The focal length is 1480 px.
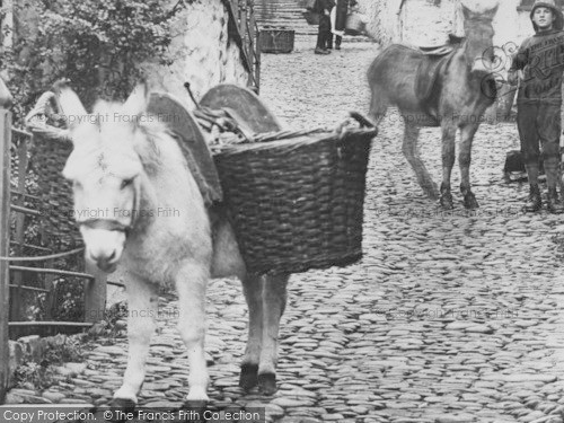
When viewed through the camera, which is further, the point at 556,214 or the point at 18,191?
the point at 556,214

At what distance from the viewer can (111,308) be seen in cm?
1132

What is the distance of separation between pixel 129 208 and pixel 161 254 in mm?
567

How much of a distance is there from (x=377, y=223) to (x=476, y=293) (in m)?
3.45

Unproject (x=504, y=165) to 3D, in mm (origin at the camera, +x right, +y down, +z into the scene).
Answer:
(2800, -581, 18536)

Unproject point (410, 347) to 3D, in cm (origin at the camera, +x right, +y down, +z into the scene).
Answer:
(88, 94, 1019)

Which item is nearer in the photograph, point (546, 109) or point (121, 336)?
point (121, 336)

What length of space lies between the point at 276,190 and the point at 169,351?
262 centimetres

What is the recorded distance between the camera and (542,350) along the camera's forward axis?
32.7 feet

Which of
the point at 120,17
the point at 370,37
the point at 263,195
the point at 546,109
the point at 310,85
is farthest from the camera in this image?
the point at 370,37

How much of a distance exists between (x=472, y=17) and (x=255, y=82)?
7.35 metres

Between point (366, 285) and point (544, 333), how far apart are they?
7.79ft

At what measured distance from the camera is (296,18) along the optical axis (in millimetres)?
41029

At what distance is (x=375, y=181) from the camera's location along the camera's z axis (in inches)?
722

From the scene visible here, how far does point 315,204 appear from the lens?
7.71 meters

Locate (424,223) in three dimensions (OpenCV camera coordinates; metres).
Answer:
(1.51, 0.13, 15.63)

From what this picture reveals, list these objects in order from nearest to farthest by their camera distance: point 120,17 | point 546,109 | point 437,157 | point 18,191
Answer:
1. point 18,191
2. point 120,17
3. point 546,109
4. point 437,157

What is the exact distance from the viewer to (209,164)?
786 centimetres

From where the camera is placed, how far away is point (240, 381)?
8683 millimetres

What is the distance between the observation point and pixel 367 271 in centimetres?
1324

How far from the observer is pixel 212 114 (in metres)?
8.81

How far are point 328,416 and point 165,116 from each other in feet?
6.07
